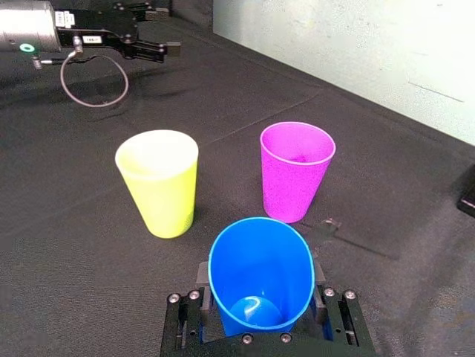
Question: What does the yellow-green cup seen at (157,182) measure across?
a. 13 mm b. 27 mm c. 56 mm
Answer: c. 56 mm

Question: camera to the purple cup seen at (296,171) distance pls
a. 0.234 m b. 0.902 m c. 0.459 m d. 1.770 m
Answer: a. 0.234 m

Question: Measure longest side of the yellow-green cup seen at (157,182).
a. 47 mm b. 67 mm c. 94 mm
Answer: c. 94 mm

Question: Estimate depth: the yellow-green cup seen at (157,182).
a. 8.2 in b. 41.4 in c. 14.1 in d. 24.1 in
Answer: a. 8.2 in

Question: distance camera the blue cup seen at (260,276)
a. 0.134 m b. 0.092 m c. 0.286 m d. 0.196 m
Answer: d. 0.196 m

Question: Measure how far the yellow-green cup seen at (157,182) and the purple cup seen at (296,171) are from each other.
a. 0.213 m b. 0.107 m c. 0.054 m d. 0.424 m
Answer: b. 0.107 m

